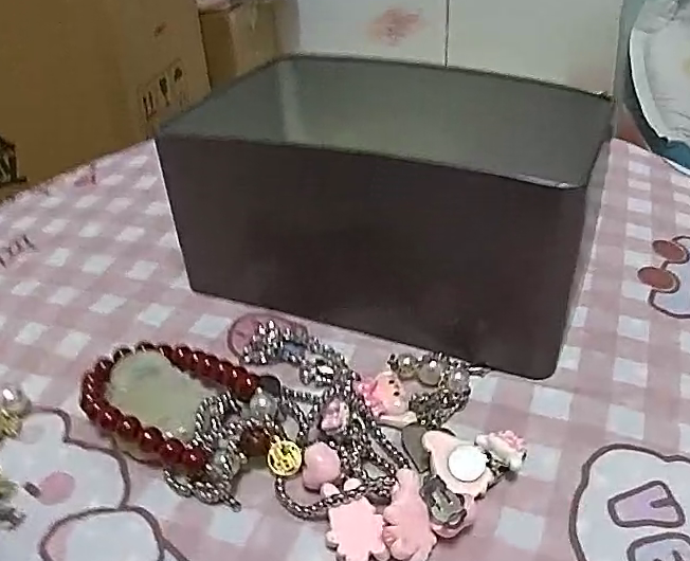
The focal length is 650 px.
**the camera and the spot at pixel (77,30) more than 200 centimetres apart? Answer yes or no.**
No

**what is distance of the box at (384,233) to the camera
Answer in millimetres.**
About 195 millimetres from the camera.

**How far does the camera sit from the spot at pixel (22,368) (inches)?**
Estimated at 8.6 inches.

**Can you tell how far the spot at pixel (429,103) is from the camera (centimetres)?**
About 21.9 centimetres.

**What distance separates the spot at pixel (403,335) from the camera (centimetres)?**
The spot at pixel (403,335) sits about 21.4 centimetres away.

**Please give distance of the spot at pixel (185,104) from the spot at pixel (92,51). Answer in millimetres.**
Roughly 247 millimetres.

